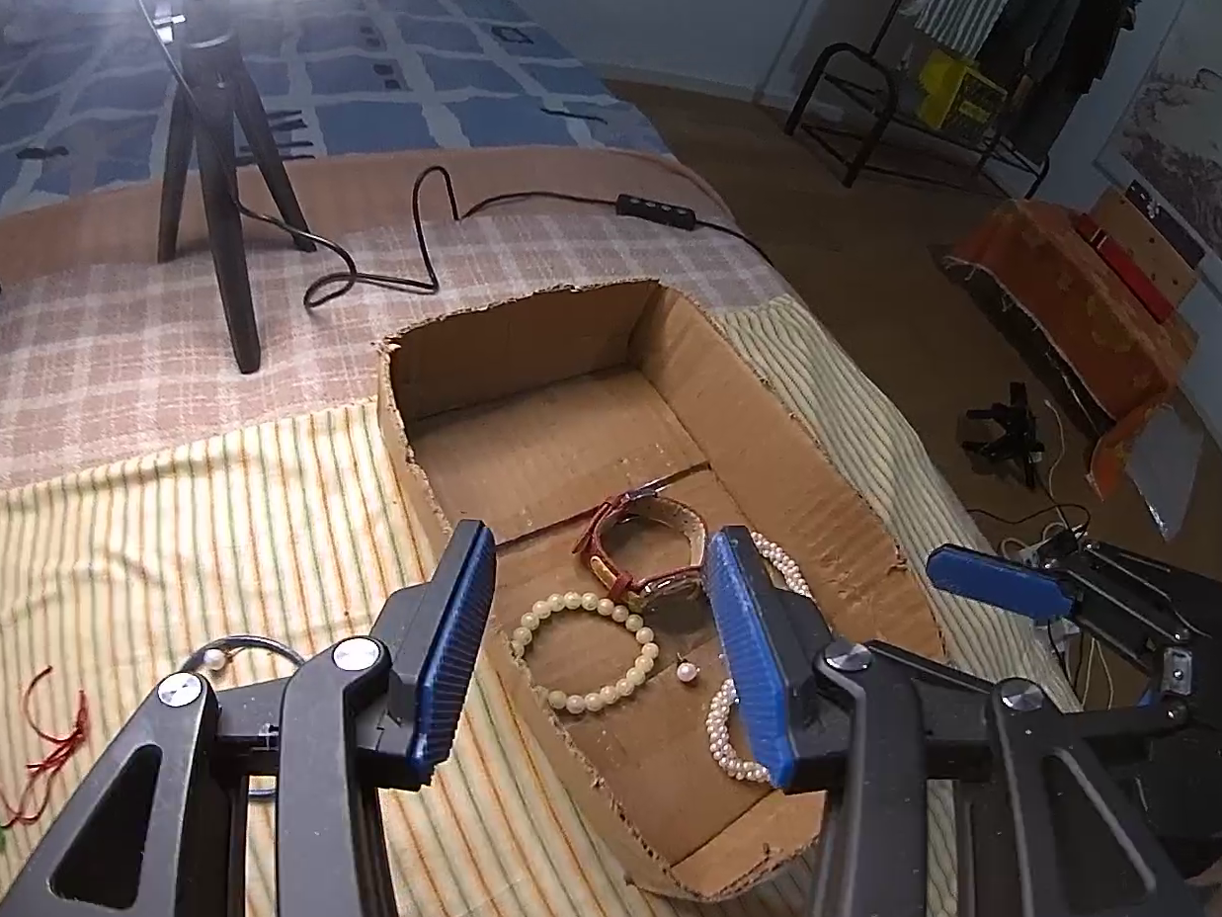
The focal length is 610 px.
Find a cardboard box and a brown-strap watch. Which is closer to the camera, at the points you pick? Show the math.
Cardboard box: pixel (542, 405), depth ≈ 32.7 cm
Brown-strap watch: pixel (641, 503), depth ≈ 28.9 cm
Comparison: 28.9 < 32.7
Closer: brown-strap watch
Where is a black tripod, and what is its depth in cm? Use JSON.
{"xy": [212, 66], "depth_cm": 22.1}
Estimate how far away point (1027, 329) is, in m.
1.308
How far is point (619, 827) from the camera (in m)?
0.158
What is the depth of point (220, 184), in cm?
25.3
